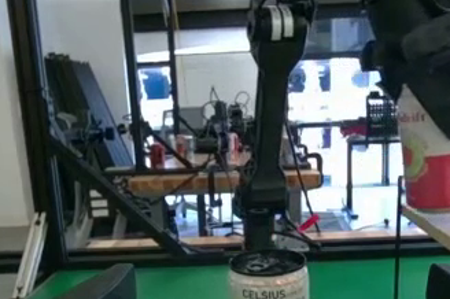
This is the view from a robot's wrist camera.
In photo terms, if a rope tied to the pink-labelled can @ 436,157 is pulled leftwards, does the pink-labelled can @ 436,157 move away from the centre or toward the centre? Answer: toward the centre
If the image's left-right axis were reversed, which side of the pink-labelled can @ 436,157 would the tall white can @ 269,270 be on: right or left? Answer: right
Suppose you list the objects from nearest to farthest relative to the camera. Is the pink-labelled can @ 436,157 listed earlier than the tall white can @ 269,270? Answer: no
To get the tall white can @ 269,270 sharp after focusing on the pink-labelled can @ 436,157, would the focus have to move closer in? Answer: yes
